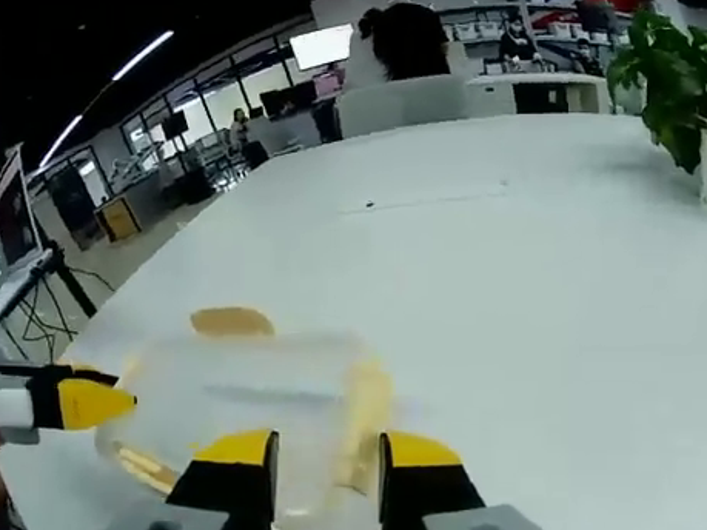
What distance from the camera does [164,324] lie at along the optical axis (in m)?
0.366

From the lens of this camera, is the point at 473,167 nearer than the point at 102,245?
Yes

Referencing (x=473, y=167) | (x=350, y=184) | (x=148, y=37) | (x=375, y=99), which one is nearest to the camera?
(x=473, y=167)

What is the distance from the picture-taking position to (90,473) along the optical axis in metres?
0.177

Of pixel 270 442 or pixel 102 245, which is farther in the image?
pixel 102 245

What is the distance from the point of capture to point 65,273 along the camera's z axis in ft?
1.895

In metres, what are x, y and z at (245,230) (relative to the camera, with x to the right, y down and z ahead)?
(-0.194, -0.064, 0.561)

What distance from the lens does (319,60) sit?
2430 mm

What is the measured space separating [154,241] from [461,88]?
3449 mm

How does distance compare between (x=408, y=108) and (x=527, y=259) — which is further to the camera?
(x=408, y=108)

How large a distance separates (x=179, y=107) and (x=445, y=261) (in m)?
6.039

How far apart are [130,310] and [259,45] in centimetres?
548.7

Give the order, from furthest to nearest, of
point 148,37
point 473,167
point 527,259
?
point 148,37, point 473,167, point 527,259

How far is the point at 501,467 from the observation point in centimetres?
14.1

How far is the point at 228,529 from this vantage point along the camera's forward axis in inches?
1.93

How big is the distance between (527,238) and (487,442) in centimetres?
23.0

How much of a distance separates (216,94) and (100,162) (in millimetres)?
2478

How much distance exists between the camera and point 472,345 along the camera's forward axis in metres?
0.223

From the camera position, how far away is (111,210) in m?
3.537

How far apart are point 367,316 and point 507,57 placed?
4071 mm

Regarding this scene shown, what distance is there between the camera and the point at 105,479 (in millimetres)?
172

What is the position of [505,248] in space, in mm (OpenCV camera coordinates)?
(157, -17, 308)

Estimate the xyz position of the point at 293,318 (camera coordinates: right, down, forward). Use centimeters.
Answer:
(-5.8, 5.2, 30.7)
